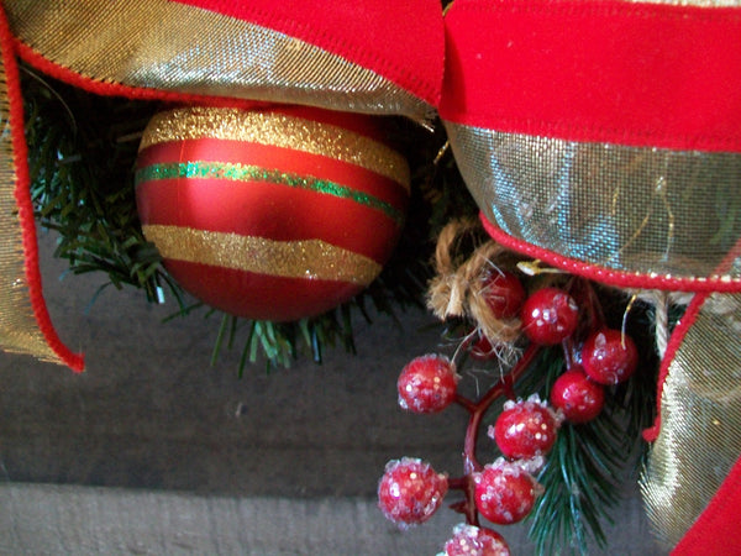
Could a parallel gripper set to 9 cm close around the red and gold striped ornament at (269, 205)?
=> Yes
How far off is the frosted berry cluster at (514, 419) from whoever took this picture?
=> 22.0 cm
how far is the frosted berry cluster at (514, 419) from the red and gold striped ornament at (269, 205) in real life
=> 7.4 cm
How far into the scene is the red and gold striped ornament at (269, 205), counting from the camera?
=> 20.2 cm
